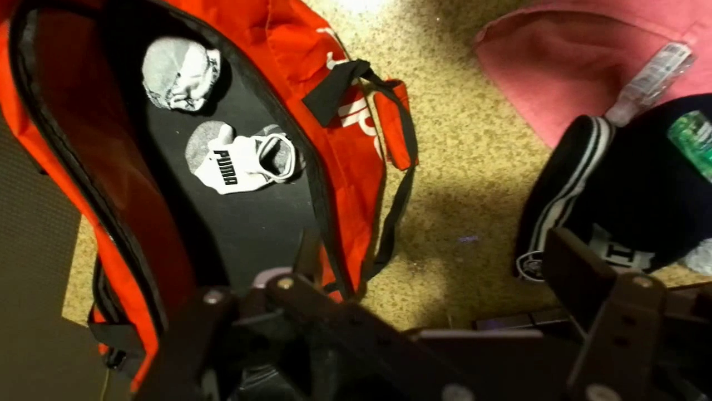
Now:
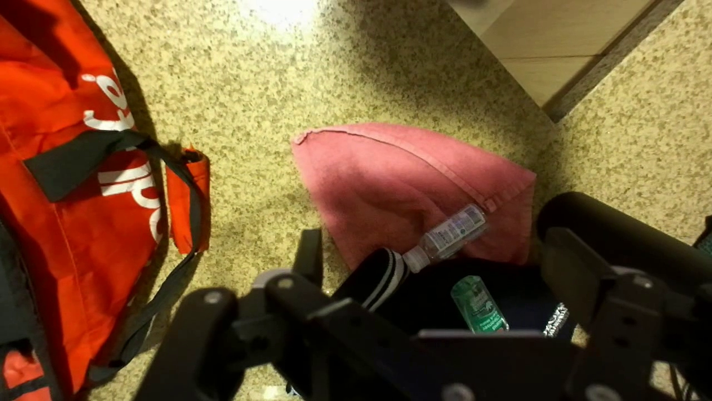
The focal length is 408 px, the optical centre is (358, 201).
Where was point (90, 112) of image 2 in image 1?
[330, 54]
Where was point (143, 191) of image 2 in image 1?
[366, 121]
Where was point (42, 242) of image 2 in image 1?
[326, 158]
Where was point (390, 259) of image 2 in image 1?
[594, 122]
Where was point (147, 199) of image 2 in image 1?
[368, 128]
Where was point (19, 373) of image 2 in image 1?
hidden
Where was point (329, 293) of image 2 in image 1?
[535, 177]
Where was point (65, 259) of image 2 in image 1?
[339, 173]
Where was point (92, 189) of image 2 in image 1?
[338, 121]
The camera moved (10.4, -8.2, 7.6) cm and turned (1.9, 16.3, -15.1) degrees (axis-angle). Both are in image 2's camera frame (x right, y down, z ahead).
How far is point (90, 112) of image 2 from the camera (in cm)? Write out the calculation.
Match in image 1: (330, 54)
Lens distortion: small
Corrected for the turn = (330, 54) rotated by (-1.9, -16.3, 15.1) degrees = (251, 45)
Disparity in x = 251 - 90 = 161 px
Pixels from centre = 251 - 358 = -107 px
Depth = (focal length · move right - pixels from centre · move ahead) / disparity = (408 · 10.4 - (-107) · 7.6) / 161 = (4243.2 - (-813.2)) / 161 = 5056.4 / 161 = 31.4 cm
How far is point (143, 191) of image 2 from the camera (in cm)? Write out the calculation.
Match in image 1: (366, 121)
Lens distortion: small
Corrected for the turn = (366, 121) rotated by (-1.9, -16.3, 15.1) degrees = (269, 122)
Disparity in x = 269 - 143 = 126 px
Pixels from centre = 269 - 358 = -89 px
Depth = (focal length · move right - pixels from centre · move ahead) / disparity = (408 · 10.4 - (-89) · 7.6) / 126 = (4243.2 - (-676.4)) / 126 = 4919.6 / 126 = 39.0 cm
